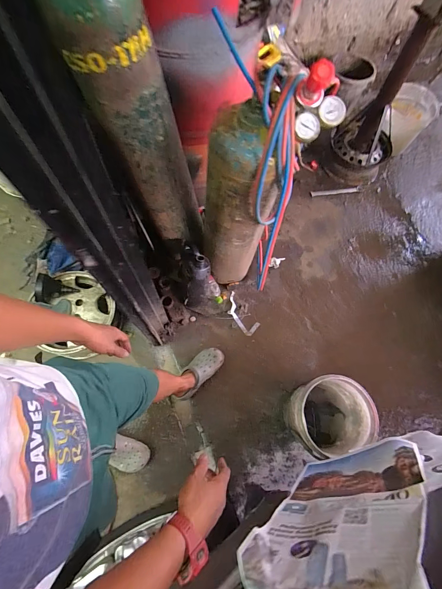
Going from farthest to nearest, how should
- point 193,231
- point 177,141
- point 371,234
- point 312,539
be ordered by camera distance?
point 371,234 → point 193,231 → point 177,141 → point 312,539

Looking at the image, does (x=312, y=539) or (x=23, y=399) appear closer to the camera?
(x=23, y=399)

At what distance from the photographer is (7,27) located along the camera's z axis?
0.297 m

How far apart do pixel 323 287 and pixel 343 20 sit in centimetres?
168.6

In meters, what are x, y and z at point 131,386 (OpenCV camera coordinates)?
(-0.237, 0.243, 0.762)

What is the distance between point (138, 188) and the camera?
103.7 cm

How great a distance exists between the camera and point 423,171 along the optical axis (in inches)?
74.06

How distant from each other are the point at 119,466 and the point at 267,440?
641 mm

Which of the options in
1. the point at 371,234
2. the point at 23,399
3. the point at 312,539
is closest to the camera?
the point at 23,399

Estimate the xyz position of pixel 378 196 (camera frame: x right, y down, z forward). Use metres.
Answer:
(0.986, -0.613, 1.804)

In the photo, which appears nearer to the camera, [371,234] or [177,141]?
[177,141]

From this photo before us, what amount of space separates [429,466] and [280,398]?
0.754m

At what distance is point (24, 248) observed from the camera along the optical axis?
151.9 cm

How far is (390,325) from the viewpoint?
5.005ft

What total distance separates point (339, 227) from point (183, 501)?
163.9cm

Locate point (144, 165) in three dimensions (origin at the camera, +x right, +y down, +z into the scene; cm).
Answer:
(-25.0, -42.1, 94.5)

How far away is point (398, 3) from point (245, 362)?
2.333m

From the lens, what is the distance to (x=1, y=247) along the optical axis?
1518mm

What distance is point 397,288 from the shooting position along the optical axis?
1.610 meters

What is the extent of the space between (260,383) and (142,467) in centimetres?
63.0

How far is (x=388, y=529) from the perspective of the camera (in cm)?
48.4

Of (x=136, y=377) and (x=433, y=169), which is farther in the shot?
(x=433, y=169)

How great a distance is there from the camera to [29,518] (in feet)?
0.945
